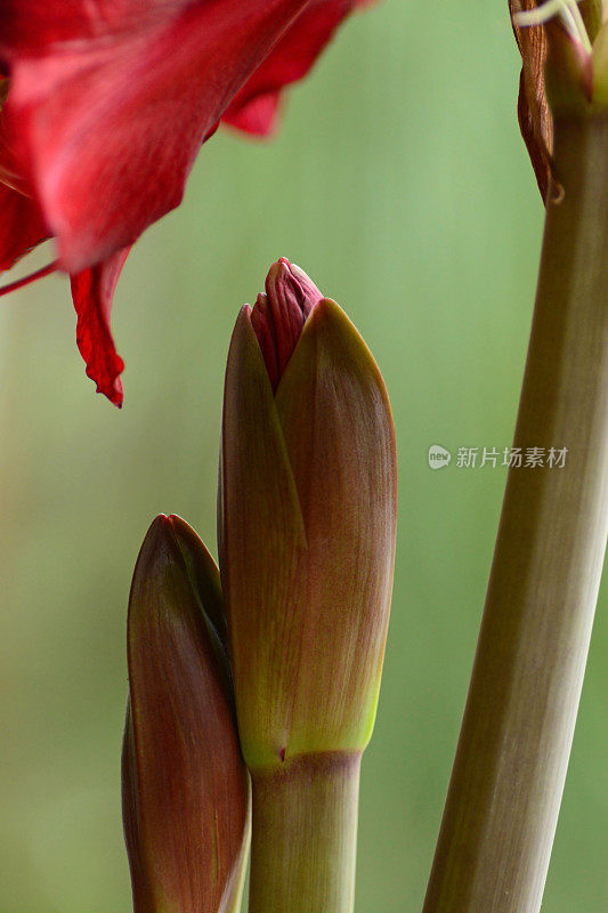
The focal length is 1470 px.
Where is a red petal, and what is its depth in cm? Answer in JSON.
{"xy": [98, 324], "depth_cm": 25.1}
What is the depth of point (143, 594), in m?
0.284
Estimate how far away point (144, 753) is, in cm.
28.2
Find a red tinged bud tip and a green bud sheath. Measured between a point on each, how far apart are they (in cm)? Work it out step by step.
Red tinged bud tip: pixel (282, 315), depth ≈ 27.4 cm
Green bud sheath: pixel (307, 539), depth ≈ 27.0 cm
Offset across the image ≈ 4.2 cm
Depth offset = 27.4 - 27.0 = 0.4 cm
Straight-line distance = √(offset across the image² + depth offset²) = √(4.2² + 0.4²) = 4.2 cm
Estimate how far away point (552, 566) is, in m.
0.258
